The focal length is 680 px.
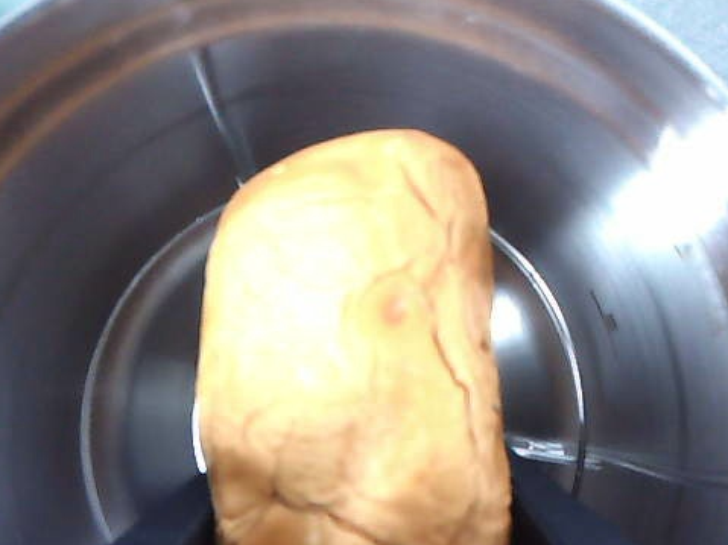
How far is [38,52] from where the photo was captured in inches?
4.15

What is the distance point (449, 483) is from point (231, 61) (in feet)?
0.268

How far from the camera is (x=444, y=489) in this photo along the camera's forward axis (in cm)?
8.7

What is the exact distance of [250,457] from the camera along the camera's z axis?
88 millimetres

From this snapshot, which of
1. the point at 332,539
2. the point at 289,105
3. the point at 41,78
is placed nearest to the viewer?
the point at 332,539

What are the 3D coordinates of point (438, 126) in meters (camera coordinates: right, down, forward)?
(0.014, -0.028, 0.134)

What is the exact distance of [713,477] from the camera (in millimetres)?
114

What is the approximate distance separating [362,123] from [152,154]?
41 millimetres

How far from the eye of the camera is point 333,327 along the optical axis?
9.0 centimetres

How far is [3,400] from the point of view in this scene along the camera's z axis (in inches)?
4.96

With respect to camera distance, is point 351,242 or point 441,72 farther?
point 441,72

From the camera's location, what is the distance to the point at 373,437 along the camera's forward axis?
87 millimetres

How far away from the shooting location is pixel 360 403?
87 mm

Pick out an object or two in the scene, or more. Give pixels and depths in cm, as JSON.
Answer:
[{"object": "potato", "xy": [353, 400], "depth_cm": 8.7}]

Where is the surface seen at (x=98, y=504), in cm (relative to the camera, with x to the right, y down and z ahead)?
(-6.0, 5.2, 15.2)

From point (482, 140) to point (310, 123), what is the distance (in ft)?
0.111

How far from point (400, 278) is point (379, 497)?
0.097ft

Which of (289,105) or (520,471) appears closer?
(520,471)
